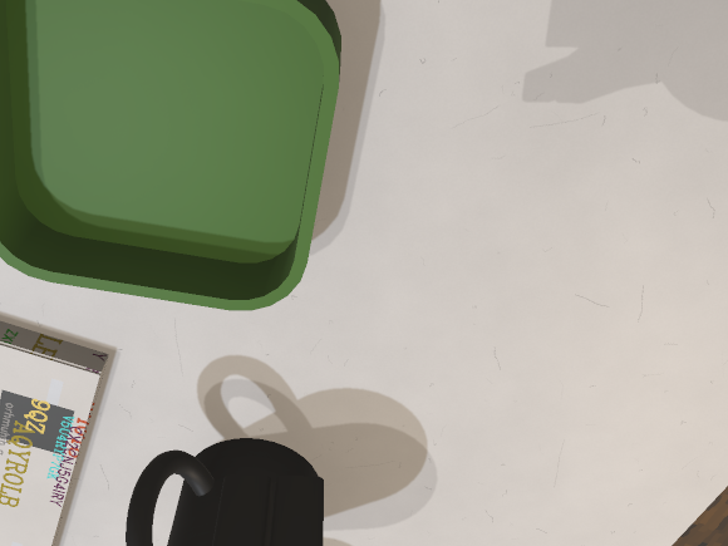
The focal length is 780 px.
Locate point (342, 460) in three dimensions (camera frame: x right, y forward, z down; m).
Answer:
(-0.011, 0.370, 0.088)

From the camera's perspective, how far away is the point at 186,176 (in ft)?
0.94

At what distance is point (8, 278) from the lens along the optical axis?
1.035 feet

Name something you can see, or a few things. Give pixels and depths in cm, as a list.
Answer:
- mug (197, 501): 33.7 cm
- tray (149, 128): 27.8 cm

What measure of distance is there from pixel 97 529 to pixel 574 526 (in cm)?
24.2

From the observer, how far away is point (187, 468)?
33.1cm

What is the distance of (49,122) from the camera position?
0.907 ft

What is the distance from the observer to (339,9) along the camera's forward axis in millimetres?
259

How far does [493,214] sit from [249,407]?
141 mm

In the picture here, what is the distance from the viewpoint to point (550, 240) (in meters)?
0.31

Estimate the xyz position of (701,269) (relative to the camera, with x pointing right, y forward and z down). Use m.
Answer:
(0.132, 0.314, -0.001)

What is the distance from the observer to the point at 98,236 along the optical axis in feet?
0.99

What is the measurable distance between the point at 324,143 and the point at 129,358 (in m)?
0.15

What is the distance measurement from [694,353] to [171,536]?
0.775ft

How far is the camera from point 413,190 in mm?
295
